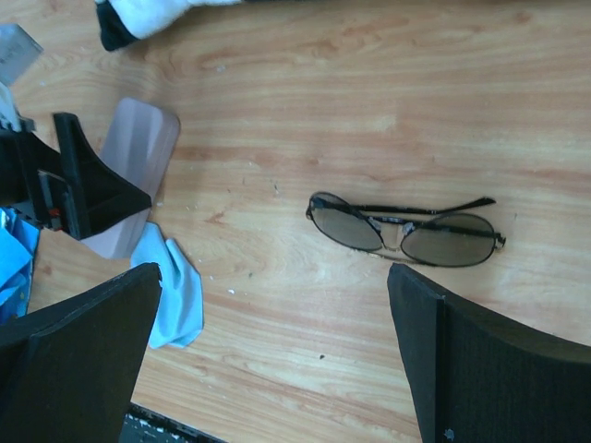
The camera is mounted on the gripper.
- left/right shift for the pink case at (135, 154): 5.9 inches left
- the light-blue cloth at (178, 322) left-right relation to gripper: left
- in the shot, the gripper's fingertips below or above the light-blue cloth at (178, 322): above
